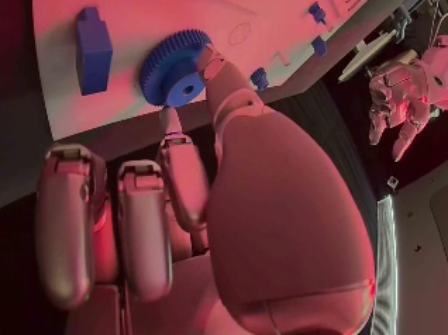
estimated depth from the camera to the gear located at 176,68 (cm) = 11.9
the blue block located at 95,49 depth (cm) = 5.8
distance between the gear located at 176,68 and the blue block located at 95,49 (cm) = 6.5
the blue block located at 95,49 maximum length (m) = 0.031
